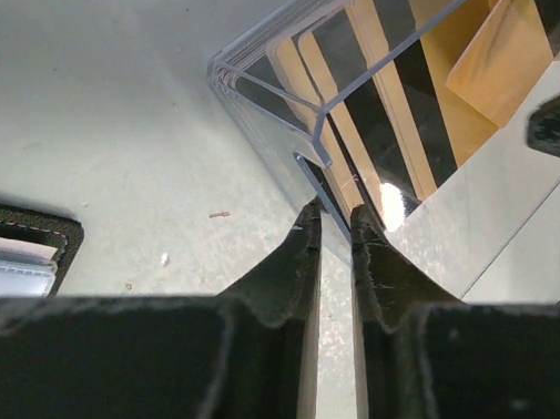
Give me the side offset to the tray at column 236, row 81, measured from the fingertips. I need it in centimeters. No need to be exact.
left by 3 centimeters
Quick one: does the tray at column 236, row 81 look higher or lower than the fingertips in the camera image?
higher
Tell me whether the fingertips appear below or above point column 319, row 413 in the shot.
above
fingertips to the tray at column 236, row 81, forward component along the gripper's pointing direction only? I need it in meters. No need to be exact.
0.03 meters
